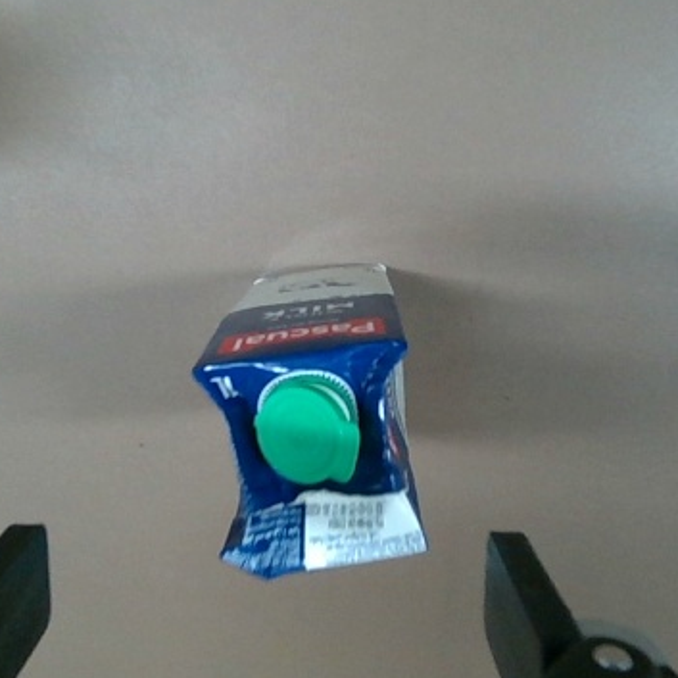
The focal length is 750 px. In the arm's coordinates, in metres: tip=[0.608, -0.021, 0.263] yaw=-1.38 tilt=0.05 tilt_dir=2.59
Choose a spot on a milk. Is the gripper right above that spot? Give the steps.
Milk: at (314, 421)
Going straight down, the gripper lands at: (289, 464)
Gap right in the picture: about 0.008 m
Gap up in the picture: about 0.015 m
Picture right, in the arm's axes = (cos(yaw), sin(yaw)) = (cos(-1.38), sin(-1.38)) = (0.190, -0.982)
Picture up, in the arm's axes = (-sin(yaw), cos(yaw)) = (0.982, 0.190)
Move = gap right * picture right + gap up * picture up = 0.008 * (0.190, -0.982) + 0.015 * (0.982, 0.190) = (0.016, -0.005) m
Target = tip + move = (0.608, -0.021) + (0.016, -0.005) = (0.624, -0.026) m
Length of the move = sqrt(0.016^2 + (-0.005)^2) = 0.017 m
Lined up (within 0.02 m)? 0.017 < 0.02, so yes
